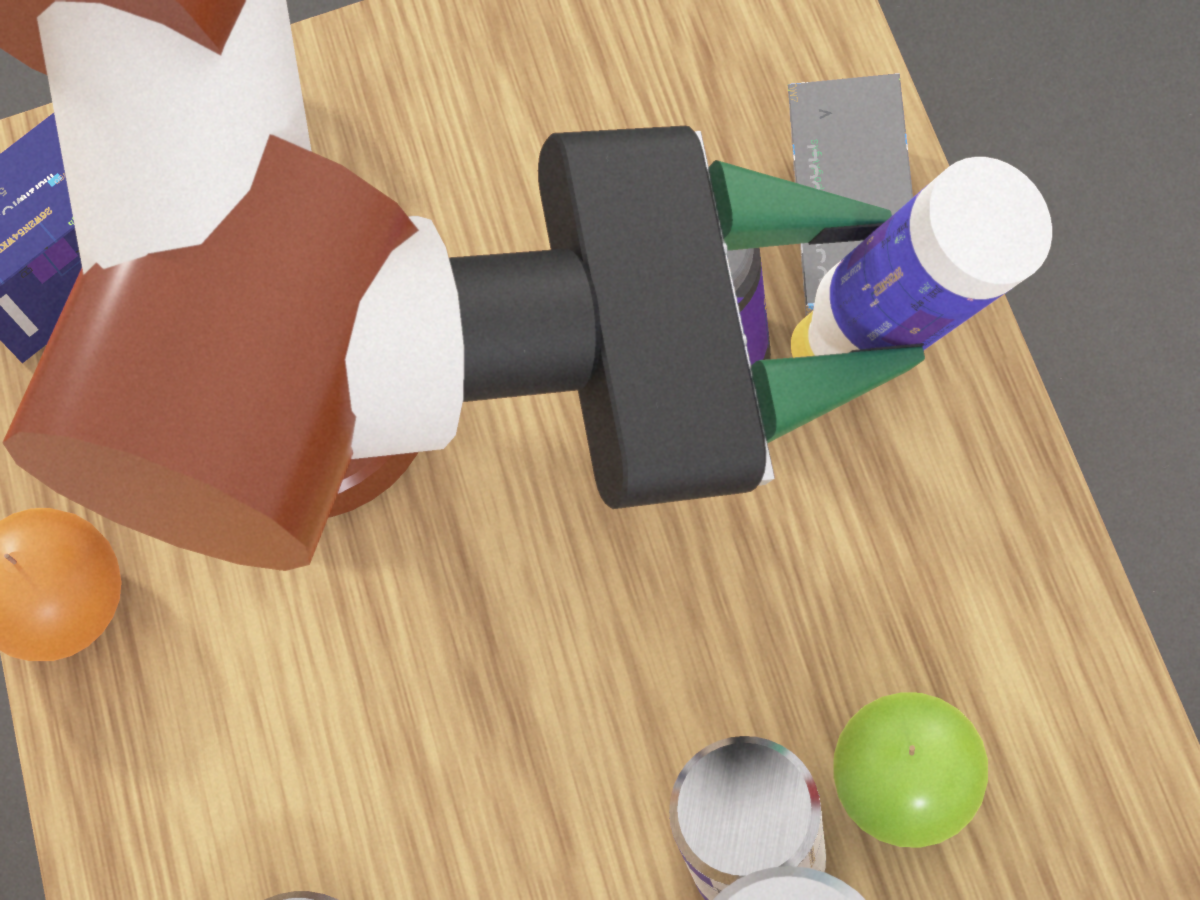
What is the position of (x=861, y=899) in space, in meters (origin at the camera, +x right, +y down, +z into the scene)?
(0.083, 0.142, 0.630)

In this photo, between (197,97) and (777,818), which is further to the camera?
(777,818)

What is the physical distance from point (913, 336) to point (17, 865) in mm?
1233

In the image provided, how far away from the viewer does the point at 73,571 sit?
3.306ft

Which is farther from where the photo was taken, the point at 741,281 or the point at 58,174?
the point at 58,174

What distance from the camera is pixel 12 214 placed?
3.551 feet

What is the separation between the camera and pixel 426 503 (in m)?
1.068

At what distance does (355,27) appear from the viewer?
46.74 inches

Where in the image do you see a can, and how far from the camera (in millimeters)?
(745, 812), 862 millimeters

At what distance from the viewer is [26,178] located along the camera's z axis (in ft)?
3.576

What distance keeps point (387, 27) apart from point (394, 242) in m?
0.580

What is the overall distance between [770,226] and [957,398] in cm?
36.8

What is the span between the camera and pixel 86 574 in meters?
1.012

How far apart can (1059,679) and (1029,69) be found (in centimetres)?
101.7

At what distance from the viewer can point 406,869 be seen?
3.266ft

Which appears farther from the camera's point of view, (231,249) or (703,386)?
(703,386)

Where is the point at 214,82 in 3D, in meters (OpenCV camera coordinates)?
(-0.118, -0.112, 0.607)

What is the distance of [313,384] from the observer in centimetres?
61.3
